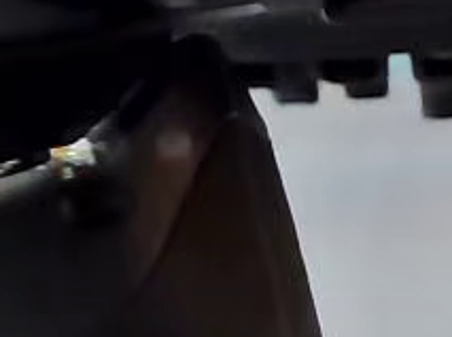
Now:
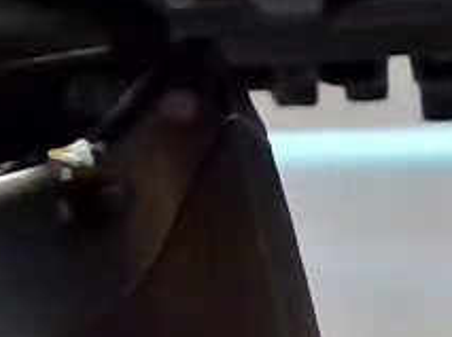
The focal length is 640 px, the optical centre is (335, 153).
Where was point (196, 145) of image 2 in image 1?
on the gripper
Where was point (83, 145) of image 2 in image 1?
on the gripper
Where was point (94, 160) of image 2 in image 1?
on the gripper
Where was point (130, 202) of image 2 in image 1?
on the gripper
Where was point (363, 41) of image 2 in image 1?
on the gripper
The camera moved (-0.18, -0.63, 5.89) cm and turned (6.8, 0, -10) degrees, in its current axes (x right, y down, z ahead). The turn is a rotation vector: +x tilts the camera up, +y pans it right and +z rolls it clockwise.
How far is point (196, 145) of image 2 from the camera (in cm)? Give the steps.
Match in image 1: it moves with the camera, so can't triangulate
Depth ≈ 6.7 cm
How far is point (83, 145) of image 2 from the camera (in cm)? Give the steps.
Match in image 1: it moves with the camera, so can't triangulate
Depth ≈ 6.0 cm
